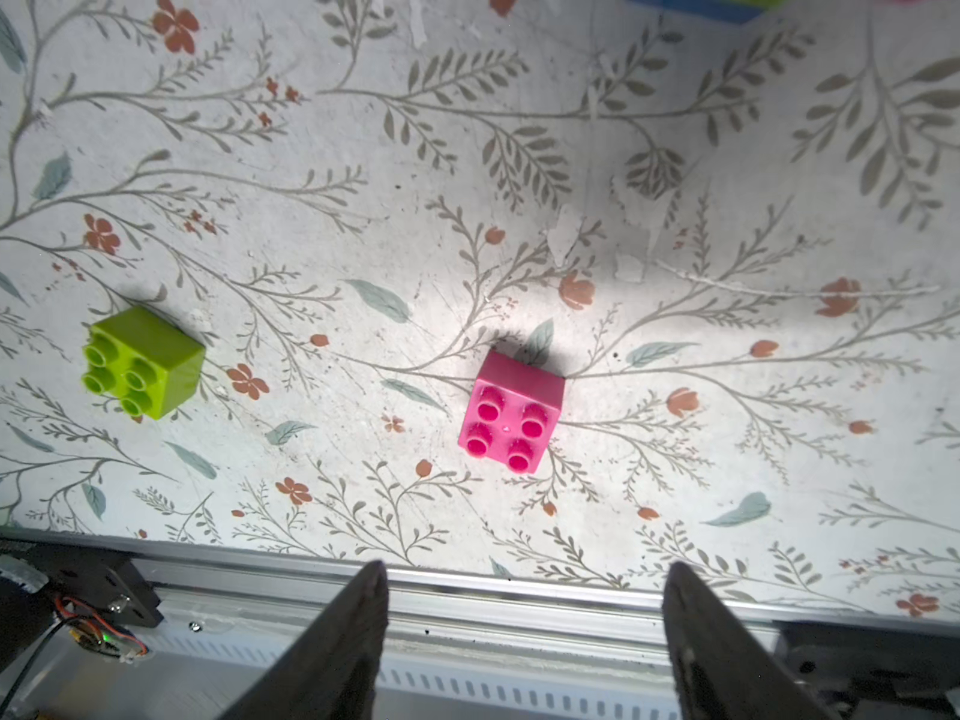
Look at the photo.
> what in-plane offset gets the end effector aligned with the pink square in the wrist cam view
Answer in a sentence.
To center the pink square on the tool axis, the gripper moves 0.6 centimetres to the left and 1.4 centimetres up.
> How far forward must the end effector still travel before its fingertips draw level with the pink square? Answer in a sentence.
For the fingertips to be even with the pink square, the arm must advance 5.6 centimetres.
